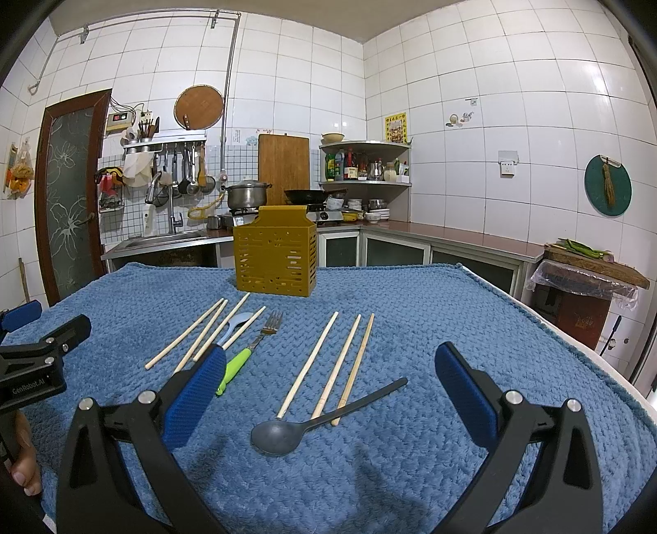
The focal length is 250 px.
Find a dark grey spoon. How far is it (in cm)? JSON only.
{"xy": [312, 423], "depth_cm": 18.3}
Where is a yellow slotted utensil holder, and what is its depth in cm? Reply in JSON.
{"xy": [275, 258], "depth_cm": 45.9}
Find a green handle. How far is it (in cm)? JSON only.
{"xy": [251, 349], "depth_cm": 29.2}
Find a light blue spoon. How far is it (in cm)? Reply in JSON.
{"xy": [234, 324], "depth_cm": 34.1}
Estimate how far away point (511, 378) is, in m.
0.219
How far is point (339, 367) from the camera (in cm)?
26.6
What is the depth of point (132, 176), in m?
1.103
